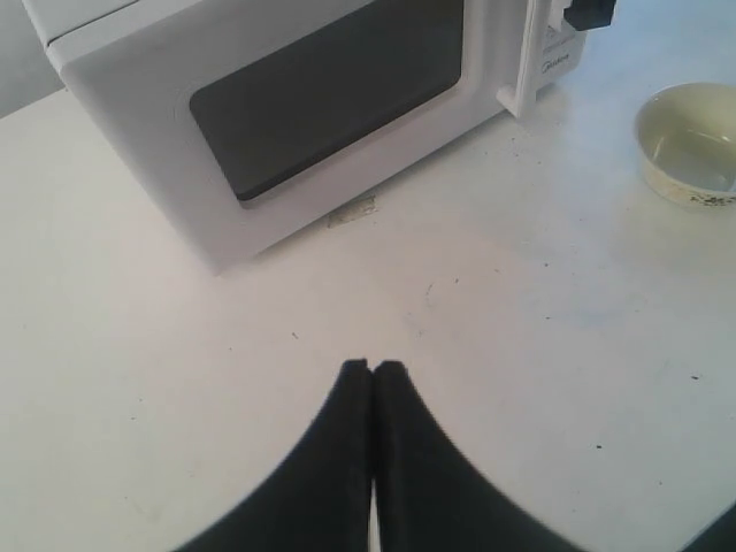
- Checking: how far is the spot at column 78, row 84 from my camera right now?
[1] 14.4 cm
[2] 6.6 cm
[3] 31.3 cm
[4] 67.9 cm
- [3] 31.3 cm
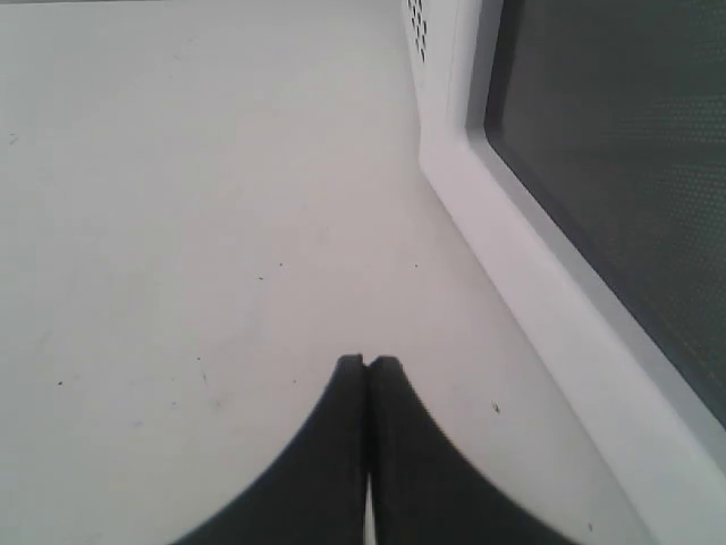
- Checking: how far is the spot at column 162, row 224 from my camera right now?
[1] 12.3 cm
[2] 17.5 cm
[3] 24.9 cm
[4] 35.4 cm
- [4] 35.4 cm
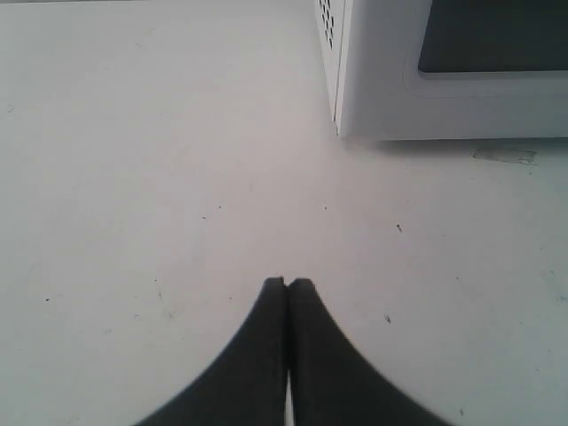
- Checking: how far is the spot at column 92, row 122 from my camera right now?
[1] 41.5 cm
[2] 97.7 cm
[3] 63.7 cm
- [1] 41.5 cm
